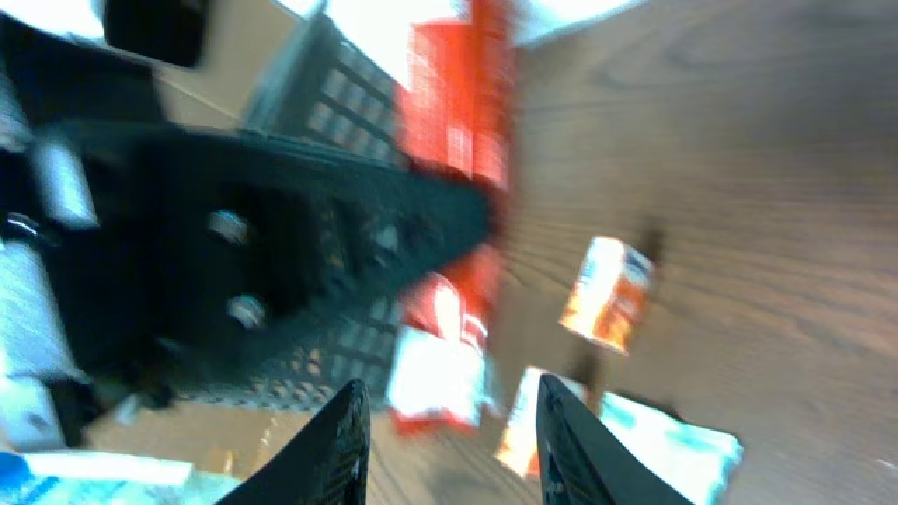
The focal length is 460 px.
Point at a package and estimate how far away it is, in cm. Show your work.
Pixel: (609, 295)
Opposite edges: (592, 339), (629, 247)
Size in the image = sqrt((629 - 592)^2 + (339 - 247)^2) = 99 px
Physical size: about 7.3 cm
Depth = focal length * physical size / size in the image = 460 * 7.3 / 99 = 33.9 cm
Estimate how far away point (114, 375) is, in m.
0.100
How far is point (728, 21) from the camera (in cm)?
39.3
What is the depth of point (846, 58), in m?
0.306
